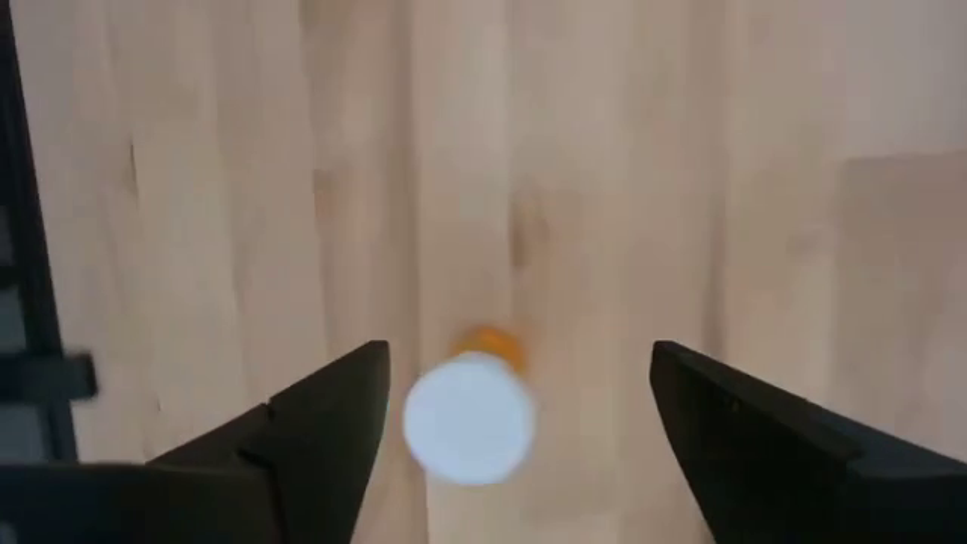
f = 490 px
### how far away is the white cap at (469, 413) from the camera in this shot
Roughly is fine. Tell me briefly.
6 inches, roughly.

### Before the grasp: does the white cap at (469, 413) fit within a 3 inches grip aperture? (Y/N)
Y

